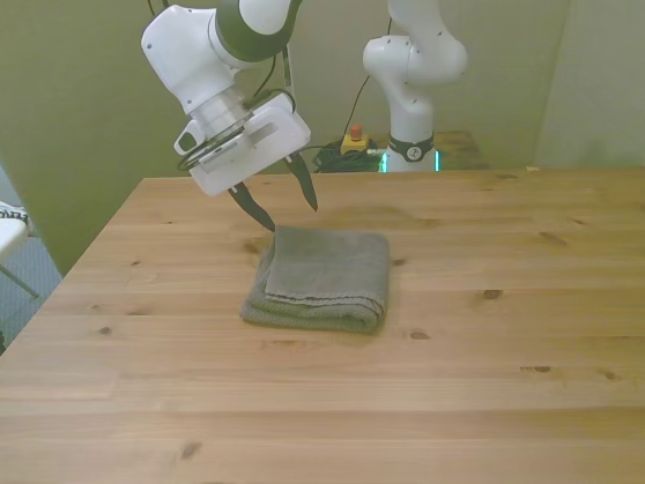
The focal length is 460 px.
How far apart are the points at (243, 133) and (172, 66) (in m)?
0.129
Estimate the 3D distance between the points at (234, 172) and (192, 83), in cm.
14.5
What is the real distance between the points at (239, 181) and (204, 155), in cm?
6.9
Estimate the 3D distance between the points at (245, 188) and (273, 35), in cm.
25.2
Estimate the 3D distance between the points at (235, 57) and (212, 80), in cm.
4.9
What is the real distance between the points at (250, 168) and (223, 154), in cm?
4.6
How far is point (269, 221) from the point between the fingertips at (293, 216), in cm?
4.2
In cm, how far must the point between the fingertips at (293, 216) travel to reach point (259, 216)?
5.4
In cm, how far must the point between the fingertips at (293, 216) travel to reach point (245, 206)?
7.8
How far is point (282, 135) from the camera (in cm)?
66.4
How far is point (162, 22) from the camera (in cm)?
60.5
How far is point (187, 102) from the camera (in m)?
0.639
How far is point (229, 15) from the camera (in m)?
0.566
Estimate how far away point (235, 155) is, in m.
0.690
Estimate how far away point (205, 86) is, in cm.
63.1
